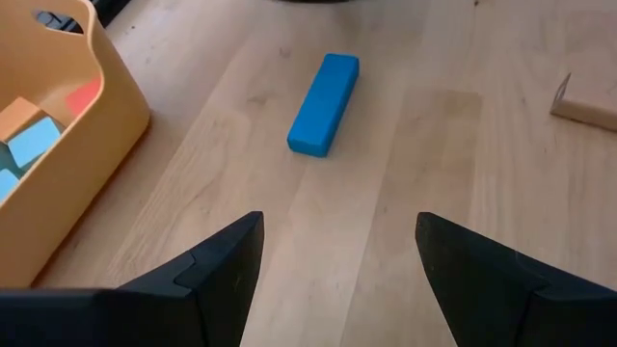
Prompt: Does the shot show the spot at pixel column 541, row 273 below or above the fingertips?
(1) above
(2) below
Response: (2) below

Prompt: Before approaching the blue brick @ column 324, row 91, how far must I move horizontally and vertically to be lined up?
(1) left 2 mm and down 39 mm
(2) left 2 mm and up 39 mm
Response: (2) left 2 mm and up 39 mm

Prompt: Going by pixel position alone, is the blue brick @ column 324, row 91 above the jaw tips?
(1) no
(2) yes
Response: (2) yes

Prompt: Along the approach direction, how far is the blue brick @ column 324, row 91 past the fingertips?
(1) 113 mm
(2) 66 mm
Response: (1) 113 mm

